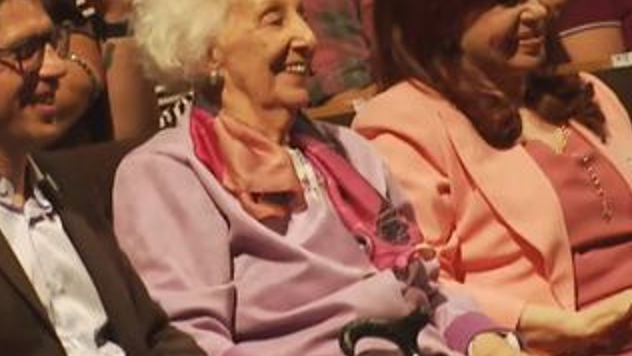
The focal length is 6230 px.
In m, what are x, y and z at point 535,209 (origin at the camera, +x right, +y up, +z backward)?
(0.36, -0.05, -10.23)

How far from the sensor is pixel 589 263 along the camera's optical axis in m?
10.4

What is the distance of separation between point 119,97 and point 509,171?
0.87 m

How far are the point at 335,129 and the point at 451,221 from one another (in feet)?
0.96

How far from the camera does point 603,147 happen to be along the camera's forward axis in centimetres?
1057

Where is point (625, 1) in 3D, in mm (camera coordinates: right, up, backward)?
(622, 356, -12542)

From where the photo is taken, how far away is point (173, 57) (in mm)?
9911

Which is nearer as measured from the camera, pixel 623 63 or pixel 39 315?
pixel 39 315

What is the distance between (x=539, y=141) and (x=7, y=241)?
6.11 ft

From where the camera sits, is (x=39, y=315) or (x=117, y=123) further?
(x=117, y=123)

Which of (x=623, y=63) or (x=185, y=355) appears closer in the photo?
(x=185, y=355)

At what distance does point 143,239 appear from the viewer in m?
9.46

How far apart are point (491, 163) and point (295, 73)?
0.57 m

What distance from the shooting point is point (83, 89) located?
1025 cm

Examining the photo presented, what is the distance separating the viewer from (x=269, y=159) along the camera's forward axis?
9.69 meters

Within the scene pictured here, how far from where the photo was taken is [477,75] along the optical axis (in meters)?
10.4

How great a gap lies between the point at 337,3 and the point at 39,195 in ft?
8.99

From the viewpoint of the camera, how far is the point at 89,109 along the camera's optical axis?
10.8 m

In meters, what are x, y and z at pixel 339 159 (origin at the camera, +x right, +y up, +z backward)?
(0.04, 0.03, -9.94)

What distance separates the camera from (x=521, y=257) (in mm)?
10263

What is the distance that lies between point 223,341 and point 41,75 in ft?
1.83
